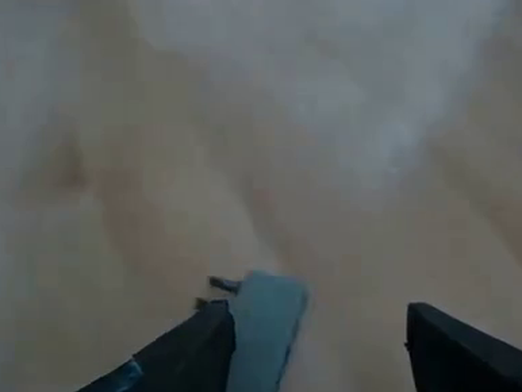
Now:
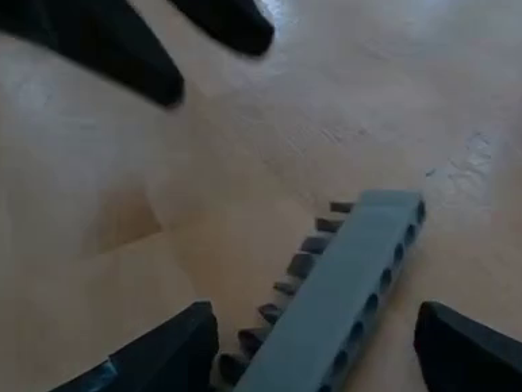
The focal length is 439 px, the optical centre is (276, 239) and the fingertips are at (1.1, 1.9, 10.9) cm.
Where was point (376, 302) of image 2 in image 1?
[306, 302]
